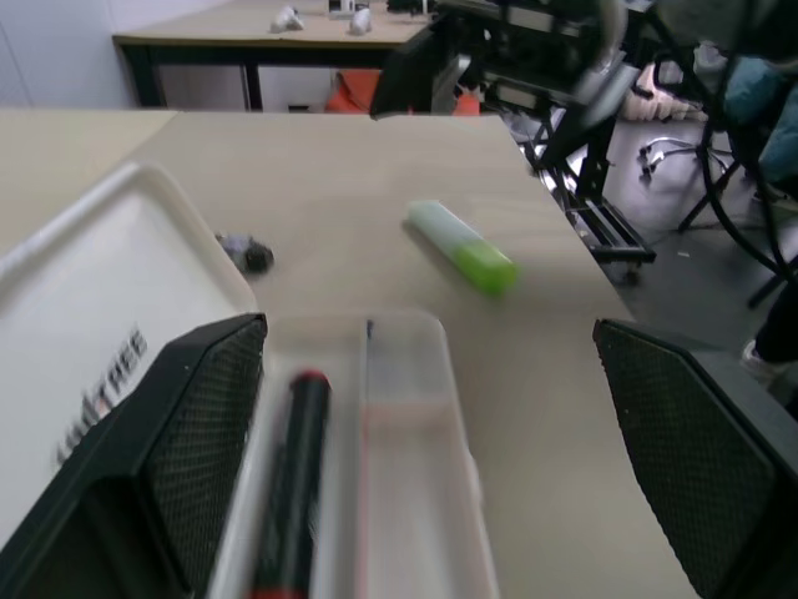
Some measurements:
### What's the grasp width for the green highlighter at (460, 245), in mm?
25 millimetres.

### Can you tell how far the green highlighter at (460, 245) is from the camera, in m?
0.297 metres.

